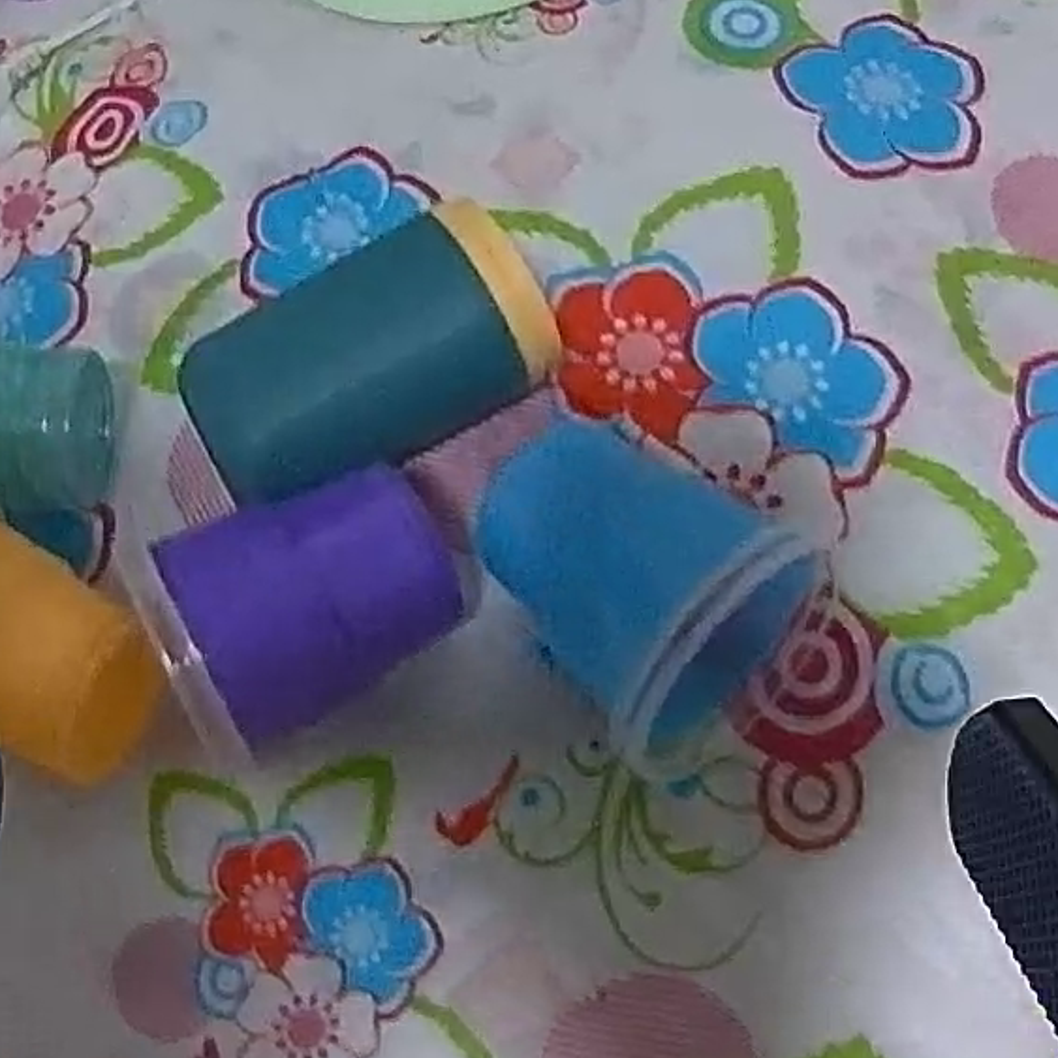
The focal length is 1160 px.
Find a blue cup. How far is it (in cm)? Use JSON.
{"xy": [639, 579], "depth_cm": 27.5}
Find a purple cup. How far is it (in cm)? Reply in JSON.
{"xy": [311, 607], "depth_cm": 29.2}
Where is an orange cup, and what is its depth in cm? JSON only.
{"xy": [19, 636], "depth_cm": 30.0}
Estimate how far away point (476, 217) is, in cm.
35.4
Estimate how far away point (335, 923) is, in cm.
29.9
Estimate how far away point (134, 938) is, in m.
0.303
